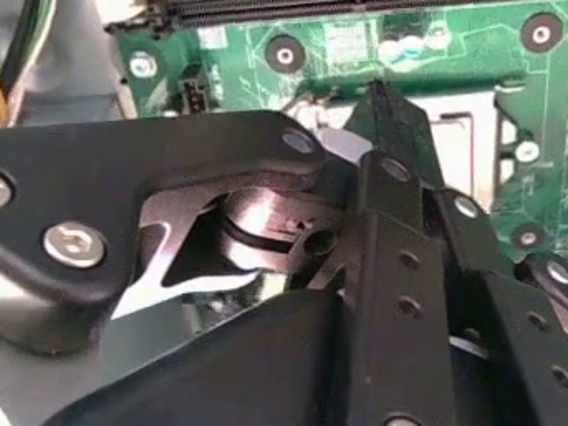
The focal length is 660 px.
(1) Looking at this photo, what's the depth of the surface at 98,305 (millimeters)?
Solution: That's 73 millimeters.
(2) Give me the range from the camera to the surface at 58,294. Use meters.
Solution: Looks like 0.070 meters.
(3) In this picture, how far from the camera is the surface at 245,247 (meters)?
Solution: About 0.116 meters.
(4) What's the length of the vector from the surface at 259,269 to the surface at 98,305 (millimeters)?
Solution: 46 millimeters
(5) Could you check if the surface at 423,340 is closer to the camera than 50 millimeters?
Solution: No.
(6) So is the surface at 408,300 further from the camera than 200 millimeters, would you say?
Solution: No.
